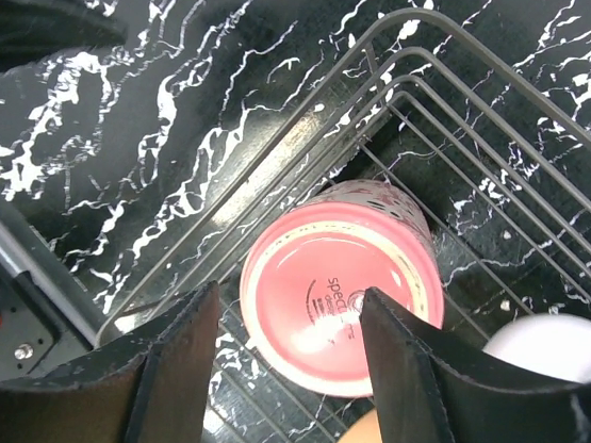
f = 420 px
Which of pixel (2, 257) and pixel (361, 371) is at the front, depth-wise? It looks like pixel (361, 371) is nearer.
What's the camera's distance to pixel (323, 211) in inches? Roughly 6.5 inches.
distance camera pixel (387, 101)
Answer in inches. Roughly 11.4 inches.
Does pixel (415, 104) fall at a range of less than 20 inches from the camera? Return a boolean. True
